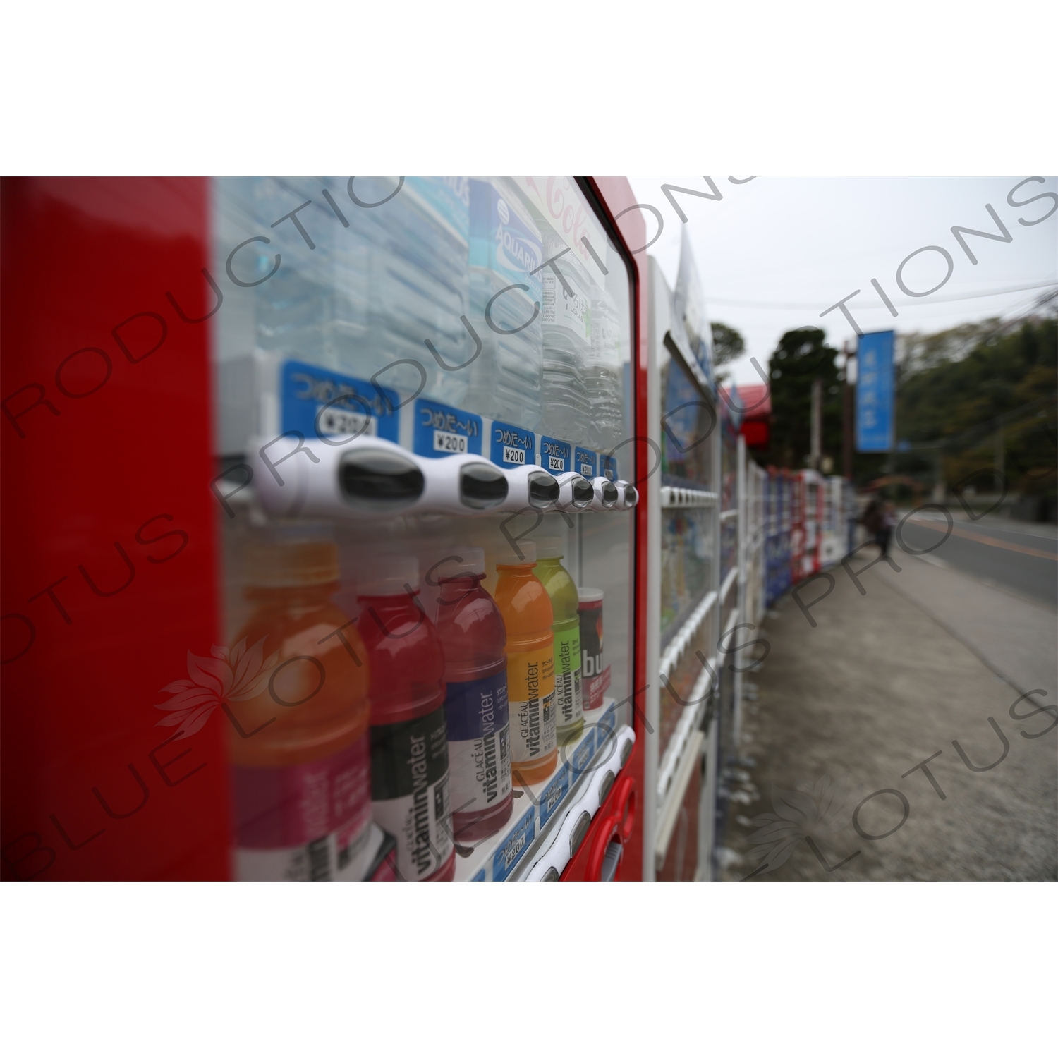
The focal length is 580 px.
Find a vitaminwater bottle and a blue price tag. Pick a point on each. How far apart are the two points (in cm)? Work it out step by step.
Vitaminwater bottle: pixel (298, 719), depth ≈ 26.7 cm
Blue price tag: pixel (334, 404), depth ≈ 24.5 cm
Difference across the image ≈ 14.2 cm
Depth difference = 26.7 − 24.5 = 2.2 cm
Straight-line distance = √(difference across the image² + depth difference²) = √(14.2² + 2.2²) = 14.4 cm
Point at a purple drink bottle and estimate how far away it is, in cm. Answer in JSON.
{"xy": [474, 697], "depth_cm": 37.5}
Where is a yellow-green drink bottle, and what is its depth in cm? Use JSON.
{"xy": [562, 636], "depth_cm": 50.9}
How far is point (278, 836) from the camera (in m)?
0.254
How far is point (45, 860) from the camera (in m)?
0.268
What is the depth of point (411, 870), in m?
0.321
